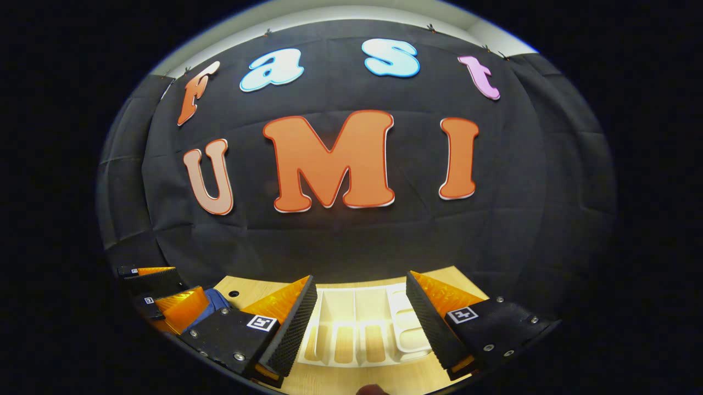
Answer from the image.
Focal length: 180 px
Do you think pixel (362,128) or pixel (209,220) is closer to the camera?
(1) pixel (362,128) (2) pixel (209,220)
1
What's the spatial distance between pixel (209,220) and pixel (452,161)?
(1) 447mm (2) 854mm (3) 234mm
2
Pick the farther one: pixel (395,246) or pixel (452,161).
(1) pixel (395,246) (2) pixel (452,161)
1
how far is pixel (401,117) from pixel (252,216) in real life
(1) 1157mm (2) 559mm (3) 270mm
2
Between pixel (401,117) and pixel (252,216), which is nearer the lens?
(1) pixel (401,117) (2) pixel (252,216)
1
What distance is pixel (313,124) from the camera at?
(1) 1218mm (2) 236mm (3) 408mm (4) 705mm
3
